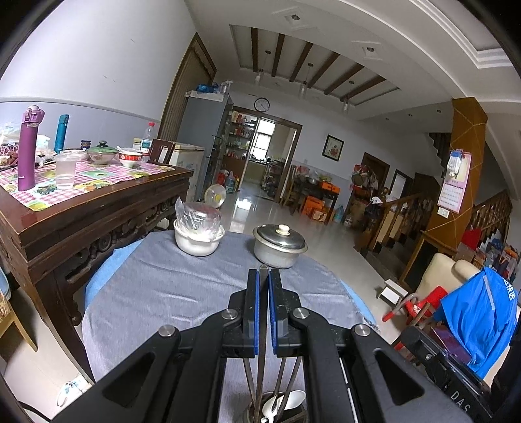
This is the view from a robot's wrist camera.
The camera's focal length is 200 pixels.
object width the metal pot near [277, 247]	0.204 metres
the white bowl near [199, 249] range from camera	0.637 metres
